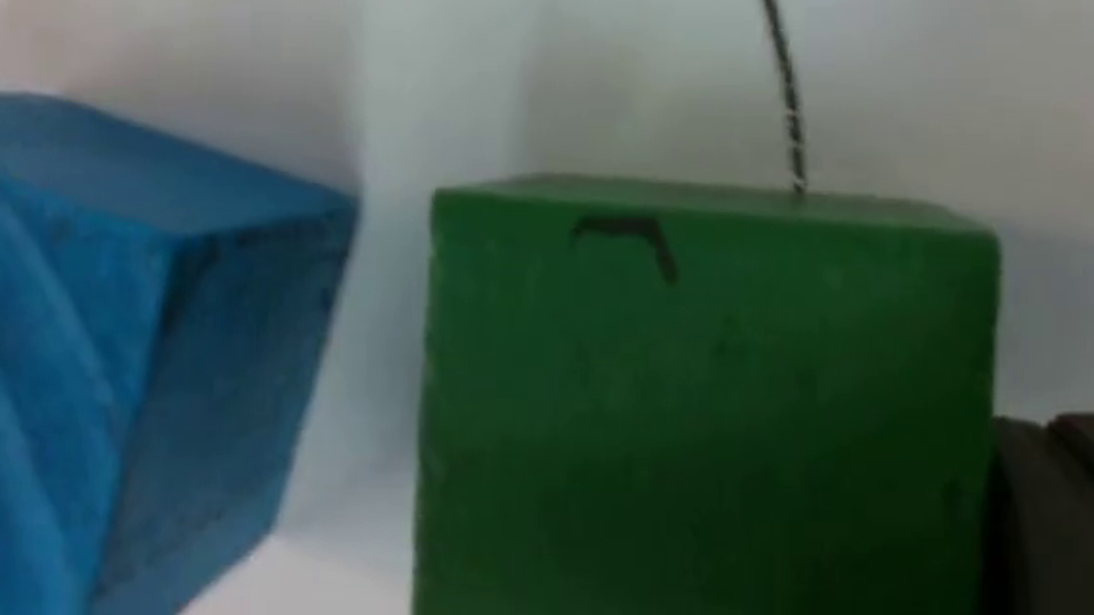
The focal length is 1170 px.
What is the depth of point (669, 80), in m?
0.155
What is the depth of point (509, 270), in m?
0.100
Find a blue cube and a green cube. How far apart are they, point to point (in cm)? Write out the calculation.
Blue cube: at (158, 272), depth ≈ 11.3 cm
Green cube: at (707, 401), depth ≈ 9.8 cm
Offset in the image plane ≈ 5.2 cm
Depth offset = 11.3 - 9.8 = 1.5 cm
Distance = √(offset in the image plane² + depth offset²) = √(5.2² + 1.5²) = 5.4 cm
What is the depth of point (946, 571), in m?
0.097
